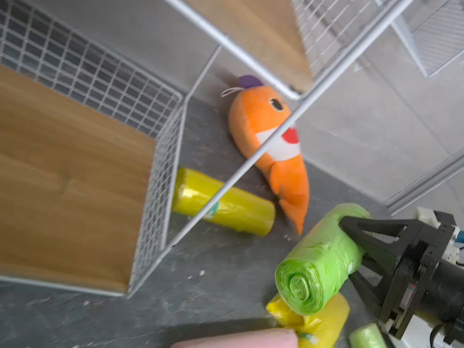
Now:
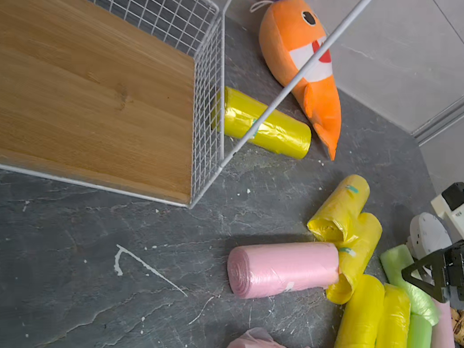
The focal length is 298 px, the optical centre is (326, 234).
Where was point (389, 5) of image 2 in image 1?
[355, 94]
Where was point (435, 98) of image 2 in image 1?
[404, 172]
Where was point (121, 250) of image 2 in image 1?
out of view
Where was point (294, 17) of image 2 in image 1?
[262, 103]
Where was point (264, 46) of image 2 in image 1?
[232, 127]
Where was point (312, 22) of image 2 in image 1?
[280, 108]
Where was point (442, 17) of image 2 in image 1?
[404, 104]
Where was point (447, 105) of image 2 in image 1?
[416, 179]
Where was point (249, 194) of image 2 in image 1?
[202, 276]
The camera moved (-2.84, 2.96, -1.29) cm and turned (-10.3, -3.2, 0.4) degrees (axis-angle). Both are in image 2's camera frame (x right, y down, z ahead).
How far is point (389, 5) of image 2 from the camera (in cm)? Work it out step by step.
Match in image 1: (355, 94)
Lens distortion: small, but non-square pixels can throw off triangulation
Estimated depth ~ 55.4 cm
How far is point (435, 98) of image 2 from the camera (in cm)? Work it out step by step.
Match in image 1: (404, 172)
Lens distortion: small, but non-square pixels can throw off triangulation
Estimated depth ~ 80.8 cm
